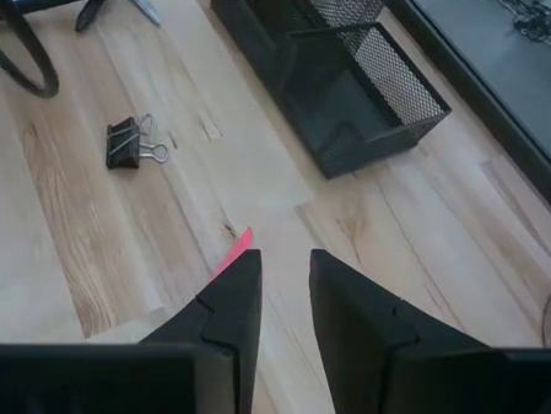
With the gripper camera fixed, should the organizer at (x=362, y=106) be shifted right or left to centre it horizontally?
Left
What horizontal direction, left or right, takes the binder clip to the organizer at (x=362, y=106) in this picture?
Right
